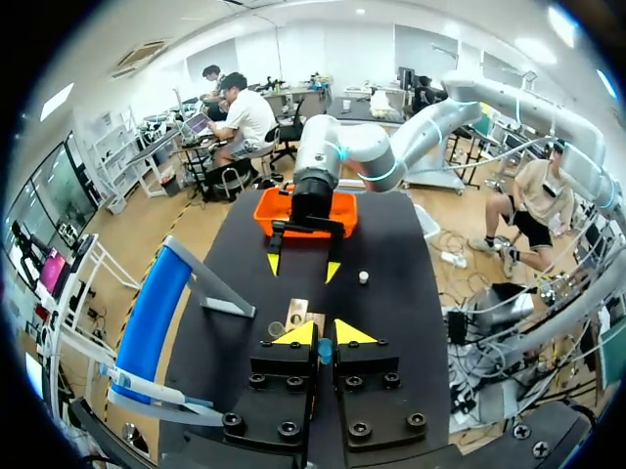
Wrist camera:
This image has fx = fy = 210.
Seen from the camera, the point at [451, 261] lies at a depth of 140 centimetres.
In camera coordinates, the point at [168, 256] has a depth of 27 centimetres.
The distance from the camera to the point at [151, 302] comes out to 23 centimetres.
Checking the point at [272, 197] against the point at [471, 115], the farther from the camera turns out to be the point at [272, 197].
